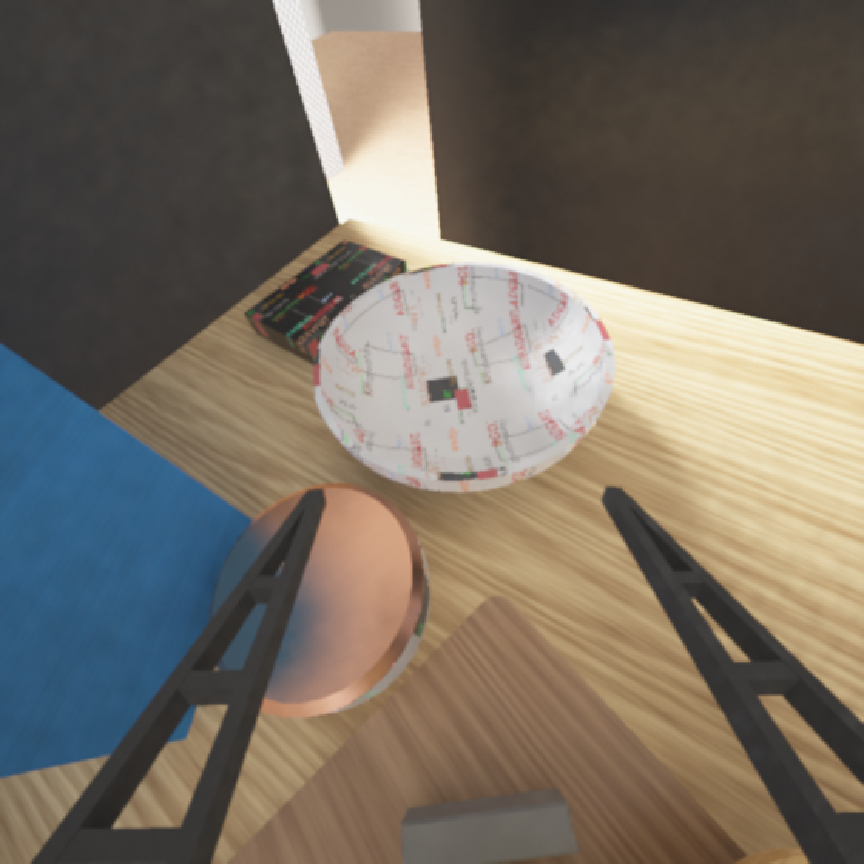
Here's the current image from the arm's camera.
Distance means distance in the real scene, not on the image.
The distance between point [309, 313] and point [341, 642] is 207 mm.
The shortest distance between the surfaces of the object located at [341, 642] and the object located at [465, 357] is 8 mm.
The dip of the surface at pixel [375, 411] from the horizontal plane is 30°.
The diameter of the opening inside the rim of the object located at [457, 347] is 142 mm.
